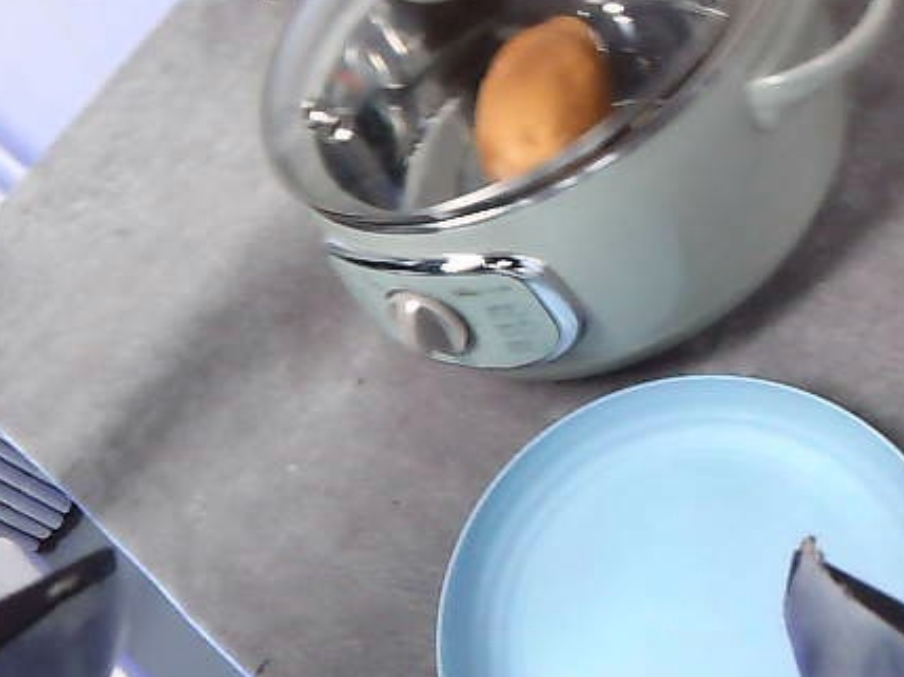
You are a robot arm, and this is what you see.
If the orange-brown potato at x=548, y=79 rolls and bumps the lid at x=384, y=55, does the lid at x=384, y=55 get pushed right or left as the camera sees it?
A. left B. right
A
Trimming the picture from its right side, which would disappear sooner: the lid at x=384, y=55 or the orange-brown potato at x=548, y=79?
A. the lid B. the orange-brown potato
B
